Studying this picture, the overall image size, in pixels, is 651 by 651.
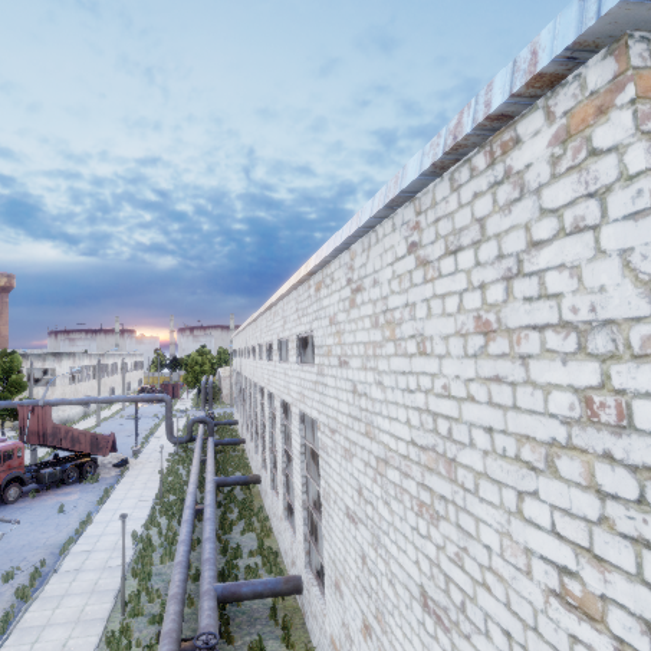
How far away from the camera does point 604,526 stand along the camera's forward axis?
3.77 meters

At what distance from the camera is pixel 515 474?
4.76m

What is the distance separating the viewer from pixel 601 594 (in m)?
3.84

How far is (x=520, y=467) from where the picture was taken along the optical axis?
4671mm

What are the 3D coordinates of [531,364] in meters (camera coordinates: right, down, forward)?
(1.86, 0.34, 4.44)

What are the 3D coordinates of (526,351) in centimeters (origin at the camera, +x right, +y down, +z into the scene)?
(184, 22, 449)

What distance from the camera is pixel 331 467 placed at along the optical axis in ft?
38.7

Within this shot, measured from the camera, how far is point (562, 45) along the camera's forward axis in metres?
3.44

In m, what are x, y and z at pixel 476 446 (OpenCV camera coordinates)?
(1.65, 1.33, 5.40)

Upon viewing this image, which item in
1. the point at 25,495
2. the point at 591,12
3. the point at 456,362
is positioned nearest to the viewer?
the point at 591,12

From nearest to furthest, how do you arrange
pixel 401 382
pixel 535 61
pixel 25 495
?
pixel 535 61 < pixel 401 382 < pixel 25 495

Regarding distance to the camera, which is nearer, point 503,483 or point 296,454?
point 503,483

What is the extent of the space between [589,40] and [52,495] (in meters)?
35.9

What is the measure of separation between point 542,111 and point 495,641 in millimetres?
5314

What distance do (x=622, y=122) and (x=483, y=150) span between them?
170cm

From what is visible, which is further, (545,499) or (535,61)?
(545,499)

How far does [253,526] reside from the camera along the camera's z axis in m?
23.5

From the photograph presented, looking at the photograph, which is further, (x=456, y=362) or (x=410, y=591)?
(x=410, y=591)

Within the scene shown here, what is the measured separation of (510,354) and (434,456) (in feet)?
7.33

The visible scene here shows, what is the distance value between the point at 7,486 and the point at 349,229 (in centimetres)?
3026

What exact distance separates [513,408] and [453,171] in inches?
110

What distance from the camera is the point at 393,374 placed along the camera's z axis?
25.1ft

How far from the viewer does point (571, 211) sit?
3865 mm
